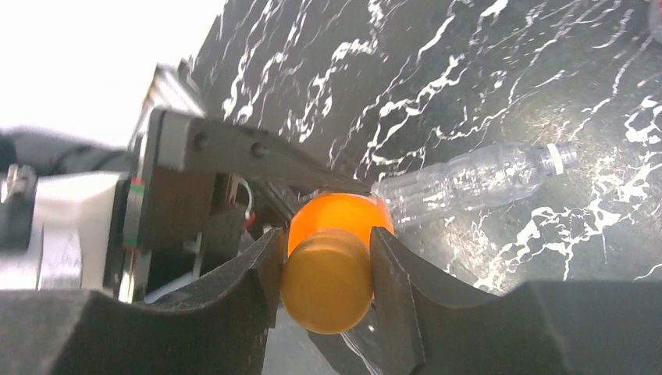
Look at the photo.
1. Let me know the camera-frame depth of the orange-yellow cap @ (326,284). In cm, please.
Seen from the camera, the orange-yellow cap @ (326,284) lies at a depth of 13.5 cm.
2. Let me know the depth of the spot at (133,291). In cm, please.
Seen from the camera, the spot at (133,291) lies at a depth of 14.9 cm.
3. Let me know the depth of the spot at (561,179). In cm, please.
Seen from the camera, the spot at (561,179) lies at a depth of 35.0 cm.
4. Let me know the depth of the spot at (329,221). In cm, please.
Seen from the camera, the spot at (329,221) lies at a depth of 17.7 cm.
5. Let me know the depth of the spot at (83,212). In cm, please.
Seen from the camera, the spot at (83,212) lies at a depth of 11.7 cm.
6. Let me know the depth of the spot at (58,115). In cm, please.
Seen from the camera, the spot at (58,115) lies at a depth of 58.4 cm.
